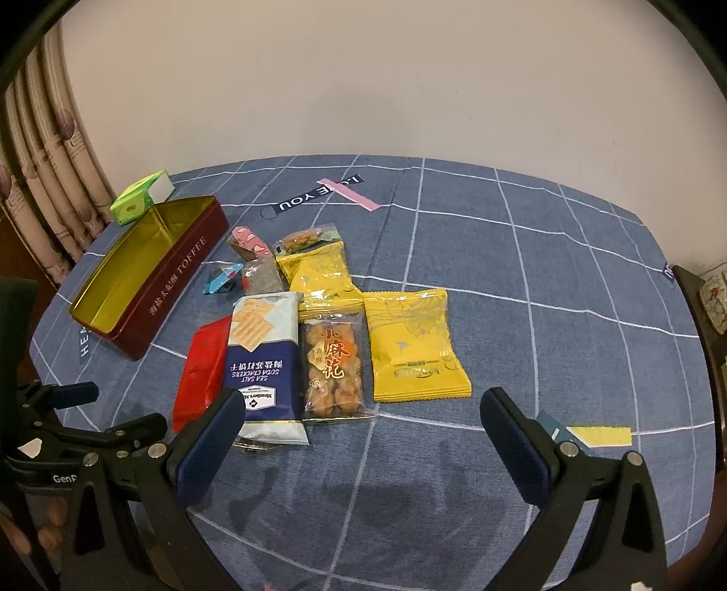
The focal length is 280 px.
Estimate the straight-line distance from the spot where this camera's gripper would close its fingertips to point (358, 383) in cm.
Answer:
6.4

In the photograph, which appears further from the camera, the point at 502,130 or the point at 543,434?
the point at 502,130

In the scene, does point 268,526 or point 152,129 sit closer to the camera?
point 268,526

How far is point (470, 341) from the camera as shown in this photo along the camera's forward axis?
8.67 inches

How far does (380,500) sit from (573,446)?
5.38 inches

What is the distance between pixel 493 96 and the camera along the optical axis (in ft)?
1.01

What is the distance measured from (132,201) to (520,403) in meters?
0.71

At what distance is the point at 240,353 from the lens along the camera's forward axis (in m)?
0.19

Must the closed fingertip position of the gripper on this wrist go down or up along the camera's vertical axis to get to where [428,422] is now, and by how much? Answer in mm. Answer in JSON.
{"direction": "down", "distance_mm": 45}

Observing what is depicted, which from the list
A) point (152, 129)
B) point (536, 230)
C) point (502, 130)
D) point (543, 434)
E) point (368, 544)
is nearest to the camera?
point (543, 434)

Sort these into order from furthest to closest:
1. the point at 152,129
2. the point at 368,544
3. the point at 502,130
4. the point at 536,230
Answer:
the point at 152,129 > the point at 502,130 > the point at 536,230 > the point at 368,544

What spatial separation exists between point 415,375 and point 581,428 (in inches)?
5.94

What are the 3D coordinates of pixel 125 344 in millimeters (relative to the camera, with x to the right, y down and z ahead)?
(-247, 37, 212)

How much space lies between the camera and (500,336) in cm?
21.9

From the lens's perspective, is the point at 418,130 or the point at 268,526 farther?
the point at 418,130

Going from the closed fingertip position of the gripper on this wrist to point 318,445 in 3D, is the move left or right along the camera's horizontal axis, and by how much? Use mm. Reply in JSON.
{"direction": "left", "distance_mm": 32}

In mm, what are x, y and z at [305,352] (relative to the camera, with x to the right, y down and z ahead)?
(-43, 32, 204)

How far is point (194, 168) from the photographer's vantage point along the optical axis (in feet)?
1.80

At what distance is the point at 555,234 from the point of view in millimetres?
296

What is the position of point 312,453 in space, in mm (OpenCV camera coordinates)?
(-35, 101, 176)

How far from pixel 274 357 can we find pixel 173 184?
2.024 feet

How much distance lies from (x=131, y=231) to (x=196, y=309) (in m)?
0.24

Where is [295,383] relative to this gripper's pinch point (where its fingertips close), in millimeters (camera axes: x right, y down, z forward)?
(-46, 13, 51)

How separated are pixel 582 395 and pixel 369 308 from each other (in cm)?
20.4

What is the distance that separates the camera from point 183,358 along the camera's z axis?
0.23m

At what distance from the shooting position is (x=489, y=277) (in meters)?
0.26

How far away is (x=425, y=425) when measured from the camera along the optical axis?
0.600ft
